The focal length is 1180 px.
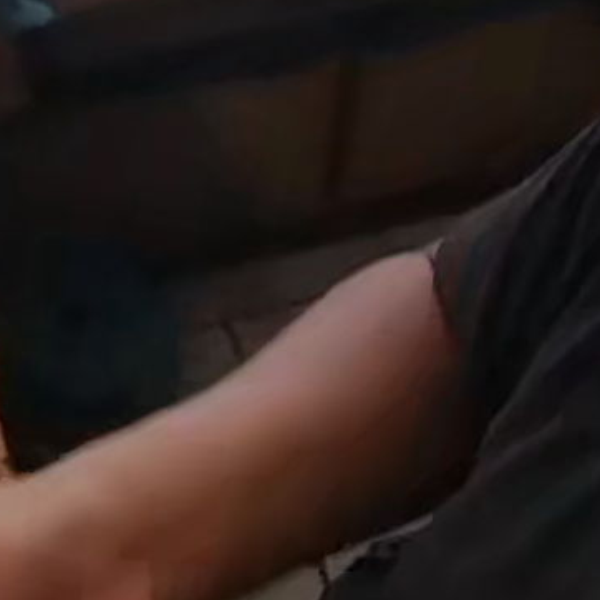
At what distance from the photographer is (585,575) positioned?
0.878 feet

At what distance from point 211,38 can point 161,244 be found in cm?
60.4

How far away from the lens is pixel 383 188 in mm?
1766

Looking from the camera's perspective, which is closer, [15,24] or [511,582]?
[511,582]

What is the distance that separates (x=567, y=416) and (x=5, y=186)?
1.369 m

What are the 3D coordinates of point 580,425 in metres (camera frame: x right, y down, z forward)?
(0.071, 0.031, 0.293)

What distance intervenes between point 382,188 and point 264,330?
0.275 m

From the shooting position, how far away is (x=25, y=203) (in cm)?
161.2

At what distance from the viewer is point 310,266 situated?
5.860ft

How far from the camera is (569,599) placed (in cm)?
27.0

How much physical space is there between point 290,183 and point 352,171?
91mm

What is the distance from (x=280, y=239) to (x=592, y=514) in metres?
1.538

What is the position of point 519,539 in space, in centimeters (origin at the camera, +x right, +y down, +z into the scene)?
(5.7, 6.2, 30.1)

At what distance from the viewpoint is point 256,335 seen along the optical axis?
181.9 centimetres

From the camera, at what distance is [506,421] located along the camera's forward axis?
34.0 cm

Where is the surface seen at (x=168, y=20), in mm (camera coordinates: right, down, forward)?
(-119, -250, 1108)

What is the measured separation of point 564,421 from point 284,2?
0.885 m

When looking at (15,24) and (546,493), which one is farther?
(15,24)

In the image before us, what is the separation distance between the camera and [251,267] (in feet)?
5.745

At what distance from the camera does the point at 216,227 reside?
174.2 cm
